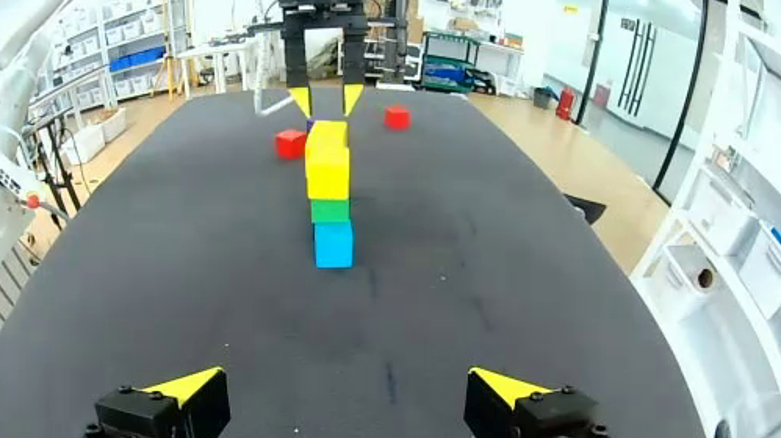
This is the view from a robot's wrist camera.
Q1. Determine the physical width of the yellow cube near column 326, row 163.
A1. About 3.1 centimeters.

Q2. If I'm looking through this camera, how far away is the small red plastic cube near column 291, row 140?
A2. About 40.6 centimeters.

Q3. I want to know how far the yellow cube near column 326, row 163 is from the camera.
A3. About 22.9 centimeters.

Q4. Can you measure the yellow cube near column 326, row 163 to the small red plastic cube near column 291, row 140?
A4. About 20.7 centimeters.

